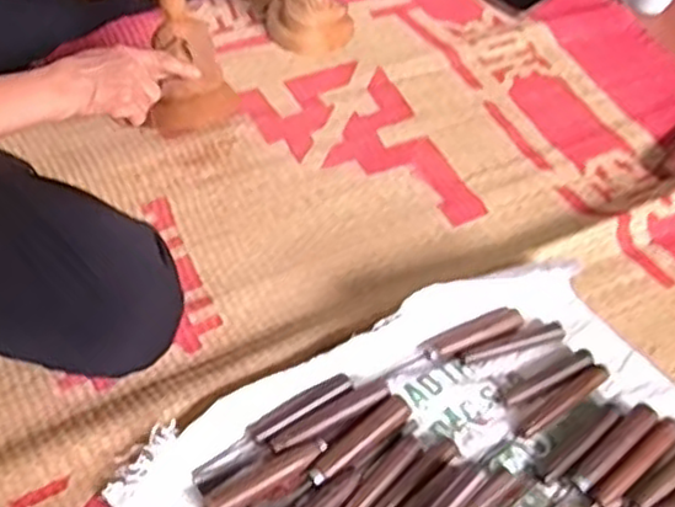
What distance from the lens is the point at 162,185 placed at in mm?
905

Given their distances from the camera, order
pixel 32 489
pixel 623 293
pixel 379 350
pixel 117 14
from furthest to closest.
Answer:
pixel 117 14, pixel 623 293, pixel 379 350, pixel 32 489

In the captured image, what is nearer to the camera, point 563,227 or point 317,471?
point 317,471

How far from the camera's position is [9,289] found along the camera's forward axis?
694mm

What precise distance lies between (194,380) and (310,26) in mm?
520

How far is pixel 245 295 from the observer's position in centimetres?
81.7

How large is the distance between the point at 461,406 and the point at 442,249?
187 millimetres

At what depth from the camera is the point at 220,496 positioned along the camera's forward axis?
26.82 inches

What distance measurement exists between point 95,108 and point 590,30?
2.293 feet

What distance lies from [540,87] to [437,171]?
0.218 m

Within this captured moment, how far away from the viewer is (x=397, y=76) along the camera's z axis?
1.052 meters

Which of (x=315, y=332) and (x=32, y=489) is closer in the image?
(x=32, y=489)

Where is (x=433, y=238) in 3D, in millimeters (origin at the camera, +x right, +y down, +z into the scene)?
(102, -17, 889)

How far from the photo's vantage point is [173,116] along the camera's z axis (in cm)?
92.2

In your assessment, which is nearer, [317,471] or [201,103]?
[317,471]

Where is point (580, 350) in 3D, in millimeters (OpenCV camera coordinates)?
(231, 92, 804)

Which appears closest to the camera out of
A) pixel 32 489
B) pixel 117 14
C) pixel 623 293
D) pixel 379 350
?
pixel 32 489

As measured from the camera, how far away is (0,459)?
0.669 meters

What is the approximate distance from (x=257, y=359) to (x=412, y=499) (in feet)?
0.600

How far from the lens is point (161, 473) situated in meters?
0.683

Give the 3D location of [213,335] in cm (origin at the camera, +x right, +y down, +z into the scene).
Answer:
(-12.2, 8.0, 79.1)

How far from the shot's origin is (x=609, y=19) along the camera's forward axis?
116.0 cm

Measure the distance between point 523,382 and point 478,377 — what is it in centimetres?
4.1
